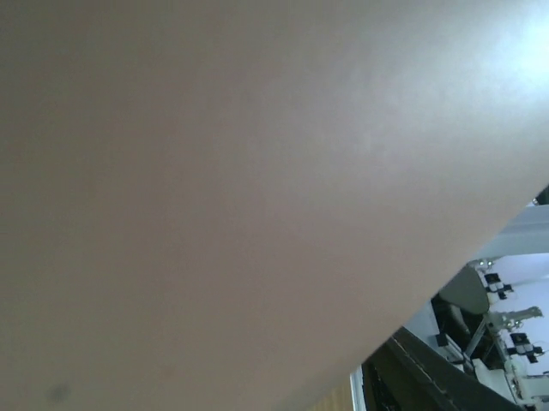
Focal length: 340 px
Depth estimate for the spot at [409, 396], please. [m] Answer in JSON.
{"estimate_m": 0.063}
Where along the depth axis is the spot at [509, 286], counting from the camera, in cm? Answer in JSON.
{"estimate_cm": 371.5}
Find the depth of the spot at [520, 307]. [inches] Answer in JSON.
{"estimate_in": 130.8}
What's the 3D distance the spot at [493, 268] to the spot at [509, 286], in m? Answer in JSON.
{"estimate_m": 0.344}
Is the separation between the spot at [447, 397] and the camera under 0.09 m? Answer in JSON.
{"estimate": true}
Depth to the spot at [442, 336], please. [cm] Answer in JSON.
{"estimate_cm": 85.9}
